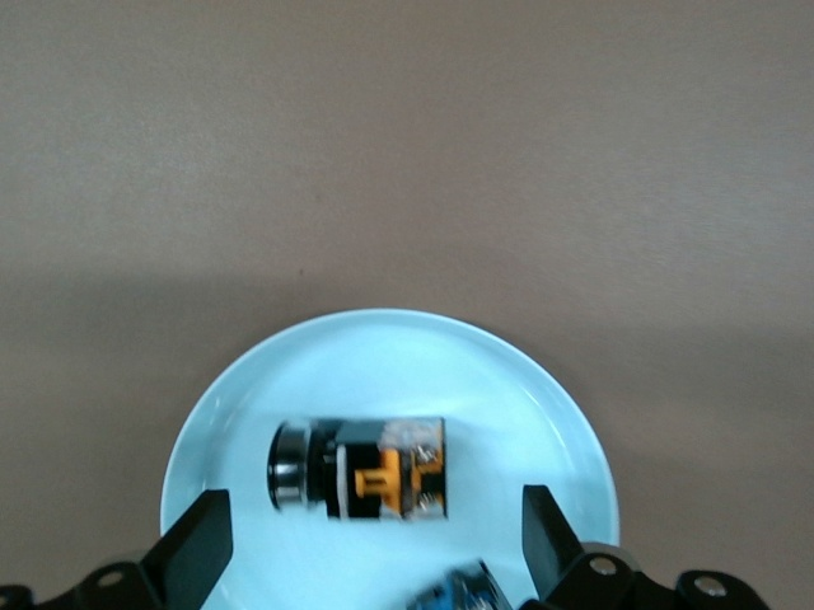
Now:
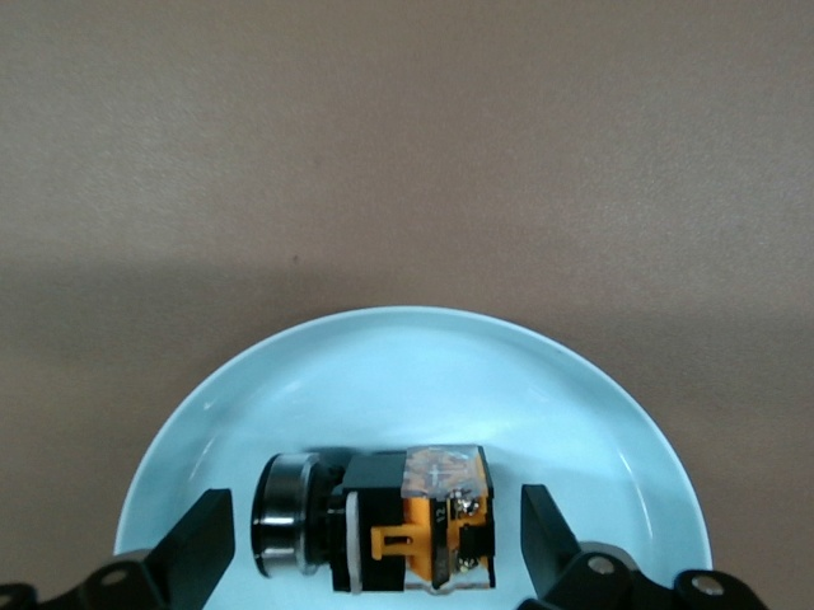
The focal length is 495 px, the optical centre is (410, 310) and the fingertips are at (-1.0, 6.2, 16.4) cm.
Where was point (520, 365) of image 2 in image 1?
[475, 356]
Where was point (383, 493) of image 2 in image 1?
[364, 446]
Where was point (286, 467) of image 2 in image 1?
[293, 430]
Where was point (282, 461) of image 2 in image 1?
[290, 426]
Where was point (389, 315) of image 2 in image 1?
[372, 316]
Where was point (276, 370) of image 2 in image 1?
[284, 358]
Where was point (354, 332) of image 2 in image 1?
[345, 328]
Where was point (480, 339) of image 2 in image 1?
[444, 336]
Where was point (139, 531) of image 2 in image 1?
[179, 486]
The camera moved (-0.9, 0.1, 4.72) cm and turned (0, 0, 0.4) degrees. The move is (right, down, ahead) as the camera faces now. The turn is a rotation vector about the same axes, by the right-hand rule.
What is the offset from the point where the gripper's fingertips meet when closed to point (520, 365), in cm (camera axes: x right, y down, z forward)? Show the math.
Same point in image 1: (475, 356)
Lens distortion: small
With the camera's turn undone = (475, 356) rotated by (0, 0, -0.4) degrees = (475, 356)
Parallax in x = 475 - 520 = -45 px
Pixels from centre = 475 - 410 = 65 px
Depth = (focal length * move right - pixels from centre * move ahead) / parallax = (495 * (-0.9) - 65 * 4.72) / (-45) = (-445.5 - 306.8) / (-45) = -752.3 / (-45) = 16.7 cm
Right of the camera = (x - centre x) * depth / focal length = (520 - 410) * 16.7 / 495 = 3.7 cm
Down from the camera = (y - centre y) * depth / focal length = (365 - 310) * 16.7 / 495 = 1.9 cm
From the fingertips = (right, down, depth) - fingertips = (3.7, 1.9, 16.7) - (-1.0, 6.2, 16.4) = (4.7, -4.3, 0.3) cm
Would the fingertips close on that exact spot? no
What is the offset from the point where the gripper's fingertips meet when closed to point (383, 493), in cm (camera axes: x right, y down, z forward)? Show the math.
Same point in image 1: (364, 446)
Lens distortion: small
With the camera's turn undone = (364, 446) rotated by (0, 0, -0.4) degrees = (365, 446)
Parallax in y = 446 - 493 = -47 px
Pixels from centre = 446 - 310 = 136 px
Depth = (focal length * move down - pixels from centre * move ahead) / parallax = (495 * 0.1 - 136 * 4.72) / (-47) = (49.5 - 641.92) / (-47) = -592.42 / (-47) = 12.6 cm
Right of the camera = (x - centre x) * depth / focal length = (383 - 410) * 12.6 / 495 = -0.7 cm
Down from the camera = (y - centre y) * depth / focal length = (493 - 310) * 12.6 / 495 = 4.7 cm
From the fingertips = (right, down, depth) - fingertips = (-0.7, 4.7, 12.6) - (-1.0, 6.2, 16.4) = (0.3, -1.5, -3.8) cm
Would the fingertips close on that exact spot? no
